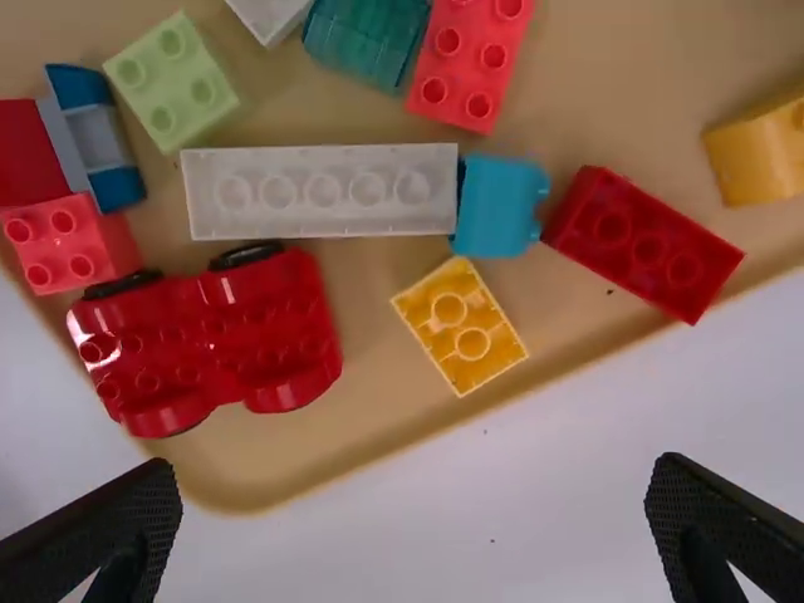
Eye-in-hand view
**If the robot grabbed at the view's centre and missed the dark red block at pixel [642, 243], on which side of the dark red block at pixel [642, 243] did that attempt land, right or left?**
left

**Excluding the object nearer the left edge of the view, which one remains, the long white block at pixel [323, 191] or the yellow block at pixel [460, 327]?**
the yellow block

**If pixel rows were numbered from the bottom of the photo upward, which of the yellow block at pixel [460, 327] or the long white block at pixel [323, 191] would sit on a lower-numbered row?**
the yellow block

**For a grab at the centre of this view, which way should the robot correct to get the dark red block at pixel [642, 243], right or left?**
right

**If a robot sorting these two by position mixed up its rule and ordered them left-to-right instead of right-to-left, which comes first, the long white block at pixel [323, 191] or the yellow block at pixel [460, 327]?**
the long white block

